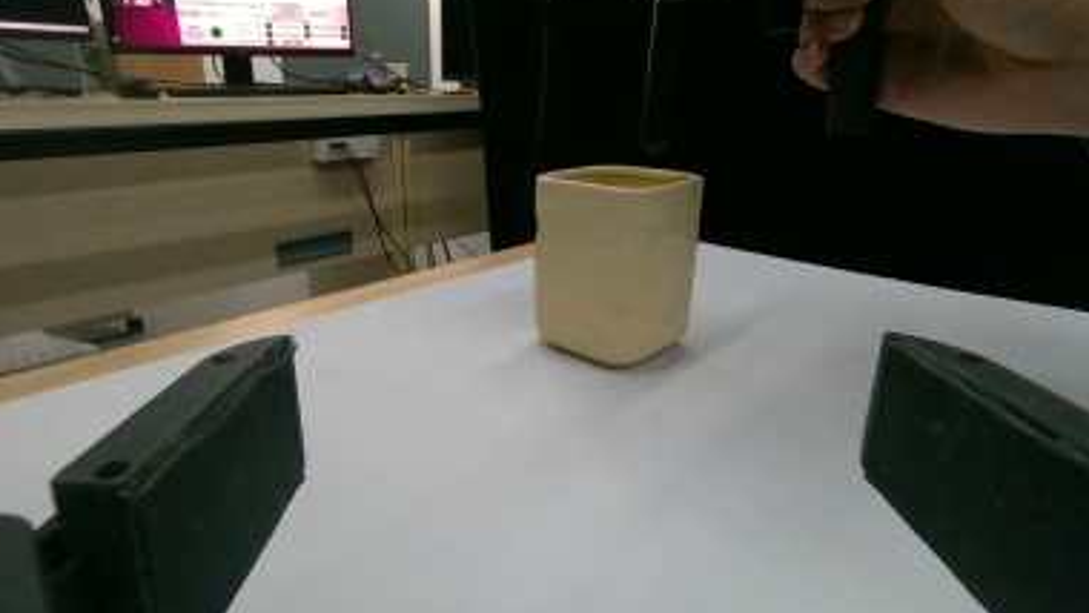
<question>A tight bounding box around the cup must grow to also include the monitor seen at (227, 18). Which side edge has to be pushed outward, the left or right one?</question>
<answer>Left</answer>
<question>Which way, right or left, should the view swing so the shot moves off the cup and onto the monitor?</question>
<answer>Left</answer>
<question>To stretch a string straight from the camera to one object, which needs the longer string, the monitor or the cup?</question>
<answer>The monitor</answer>
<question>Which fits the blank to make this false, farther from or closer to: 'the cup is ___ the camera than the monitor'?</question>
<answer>Farther from</answer>
